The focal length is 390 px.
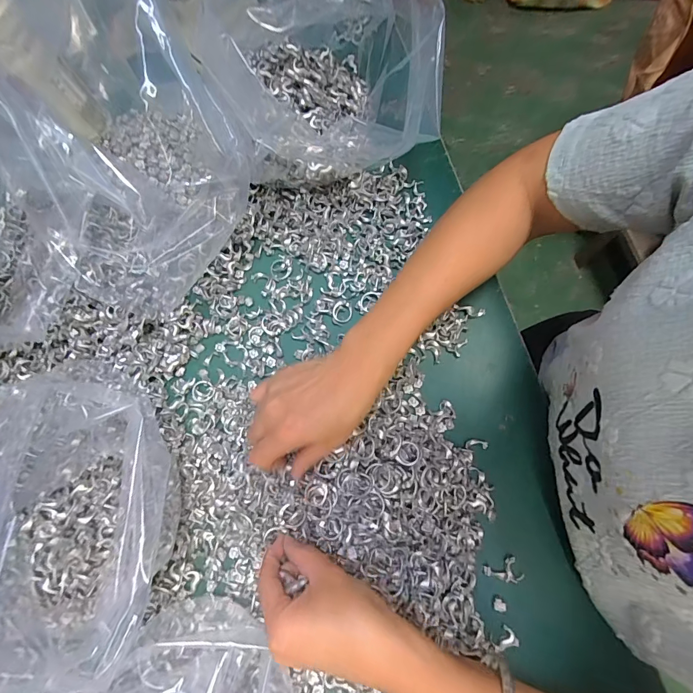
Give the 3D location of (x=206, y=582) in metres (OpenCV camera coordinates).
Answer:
(-0.123, 0.207, 0.342)

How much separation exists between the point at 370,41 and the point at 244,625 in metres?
0.558

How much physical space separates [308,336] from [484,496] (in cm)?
21.9

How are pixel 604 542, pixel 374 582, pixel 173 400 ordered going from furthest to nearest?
1. pixel 173 400
2. pixel 374 582
3. pixel 604 542

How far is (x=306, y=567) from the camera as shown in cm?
28.2

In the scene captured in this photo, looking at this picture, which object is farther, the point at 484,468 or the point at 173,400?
the point at 173,400

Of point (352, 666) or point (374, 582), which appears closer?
point (352, 666)

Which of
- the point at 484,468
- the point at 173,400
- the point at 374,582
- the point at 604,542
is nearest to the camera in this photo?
the point at 604,542

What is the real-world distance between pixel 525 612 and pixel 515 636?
19 mm

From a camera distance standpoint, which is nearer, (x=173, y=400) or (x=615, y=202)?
(x=615, y=202)

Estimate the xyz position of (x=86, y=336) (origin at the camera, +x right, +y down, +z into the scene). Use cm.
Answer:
(-26.0, -1.0, 38.9)

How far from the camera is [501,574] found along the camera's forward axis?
0.327m

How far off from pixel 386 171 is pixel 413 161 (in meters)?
0.031

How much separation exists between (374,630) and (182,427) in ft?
0.794

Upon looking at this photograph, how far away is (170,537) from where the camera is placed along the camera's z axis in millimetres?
312

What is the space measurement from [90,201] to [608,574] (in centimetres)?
49.5

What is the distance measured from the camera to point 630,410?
21.3 centimetres

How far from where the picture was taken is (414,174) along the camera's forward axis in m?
0.427

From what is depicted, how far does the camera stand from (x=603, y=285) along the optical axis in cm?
110.4

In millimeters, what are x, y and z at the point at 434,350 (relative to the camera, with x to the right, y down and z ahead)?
(85, 4, 377)

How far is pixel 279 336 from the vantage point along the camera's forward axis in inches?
15.49

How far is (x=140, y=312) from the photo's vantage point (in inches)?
15.15

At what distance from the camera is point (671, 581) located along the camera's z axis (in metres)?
0.191
